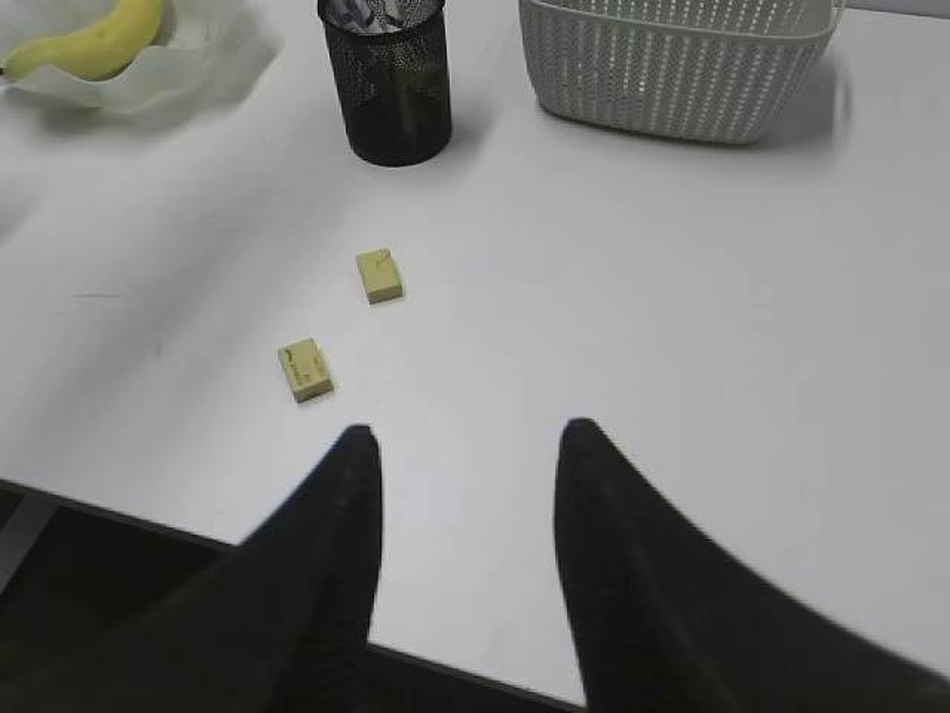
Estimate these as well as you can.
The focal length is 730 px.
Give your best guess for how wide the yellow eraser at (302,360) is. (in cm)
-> 2.0 centimeters.
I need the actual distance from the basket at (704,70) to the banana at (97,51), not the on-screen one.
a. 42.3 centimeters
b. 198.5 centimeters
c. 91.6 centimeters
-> a
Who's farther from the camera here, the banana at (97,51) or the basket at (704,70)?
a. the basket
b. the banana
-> b
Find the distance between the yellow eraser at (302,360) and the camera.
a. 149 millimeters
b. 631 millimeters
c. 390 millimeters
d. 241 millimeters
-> c
